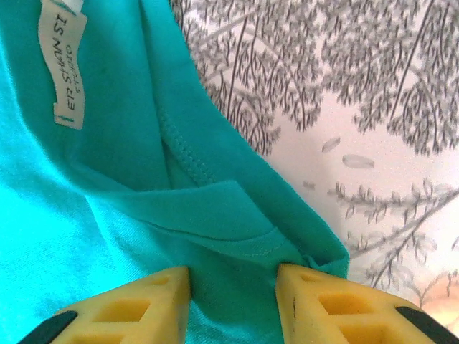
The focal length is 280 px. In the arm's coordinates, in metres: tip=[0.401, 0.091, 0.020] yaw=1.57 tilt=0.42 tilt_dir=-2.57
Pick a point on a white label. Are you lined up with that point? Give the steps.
White label: at (64, 64)
Spot straight below the gripper: (235, 278)
Gap right in the image ≈ -0.055 m
Gap up in the image ≈ 0.072 m
Image right, in the arm's axes = (cos(yaw), sin(yaw)) = (cos(1.57), sin(1.57)) = (0.001, 1.000)
Image up, in the arm's axes = (-sin(yaw), cos(yaw)) = (-1.000, 0.001)
Move = gap right × image right + gap up × image up = -0.055 × (0.001, 1.000) + 0.072 × (-1.000, 0.001) = (-0.072, -0.055) m
Target = tip + move = (0.401, 0.091) + (-0.072, -0.055) = (0.329, 0.036) m
Length of the move = √((-0.072)² + (-0.055)²) = 0.091 m
Lined up (within 0.02 m)? 0.091 ≥ 0.02, so no
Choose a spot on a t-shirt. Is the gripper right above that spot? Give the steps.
T-shirt: at (215, 215)
Spot straight below the gripper: (235, 278)
Gap right in the image ≈ -0.005 m
Gap up in the image ≈ 0.022 m
Image right, in the arm's axes = (cos(yaw), sin(yaw)) = (cos(1.57), sin(1.57)) = (0.001, 1.000)
Image up, in the arm's axes = (-sin(yaw), cos(yaw)) = (-1.000, 0.001)
Move = gap right × image right + gap up × image up = -0.005 × (0.001, 1.000) + 0.022 × (-1.000, 0.001) = (-0.022, -0.005) m
Target = tip + move = (0.401, 0.091) + (-0.022, -0.005) = (0.379, 0.086) m
Length of the move = √((-0.022)² + (-0.005)²) = 0.023 m
Lined up (within 0.02 m)? 0.023 ≥ 0.02, so no
